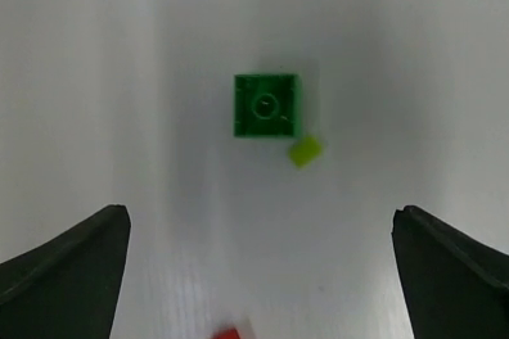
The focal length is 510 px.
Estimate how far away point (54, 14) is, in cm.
29.7
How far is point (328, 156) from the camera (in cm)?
26.5
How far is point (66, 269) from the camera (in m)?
0.10
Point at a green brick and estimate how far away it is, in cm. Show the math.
Pixel: (266, 98)
Edge pixels: (234, 106), (300, 106)
Span in the image = 300 − 234 = 66 px
Physical span ≈ 3.4 cm
Distance = focal length × physical span / span in the image = 510 × 3.4 / 66 = 26.3 cm
